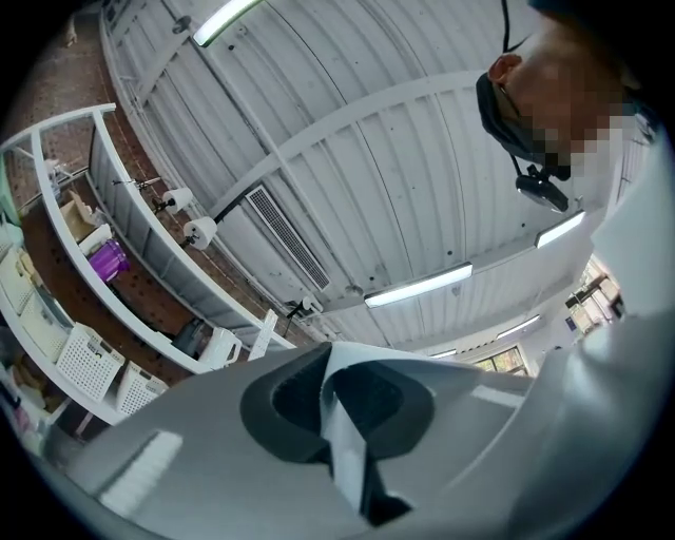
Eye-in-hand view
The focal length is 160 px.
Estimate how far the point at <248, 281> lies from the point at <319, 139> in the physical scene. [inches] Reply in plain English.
Going straight from the point at <319, 139> to the point at <248, 281> covers 65.4 in.
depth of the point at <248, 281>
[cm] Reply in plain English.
The distance between the lens and the point at <248, 281> is 178.8 cm.
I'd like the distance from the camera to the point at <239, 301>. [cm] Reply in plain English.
In camera coordinates, the point at <239, 301> has a depth of 160.2 cm.
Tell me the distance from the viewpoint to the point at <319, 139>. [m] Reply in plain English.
The distance between the lens and the point at <319, 139> is 1.050 m.
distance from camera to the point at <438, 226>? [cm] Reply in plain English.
The camera is separated from the point at <438, 226> by 151.0 cm.
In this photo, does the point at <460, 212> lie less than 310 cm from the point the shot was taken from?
Yep
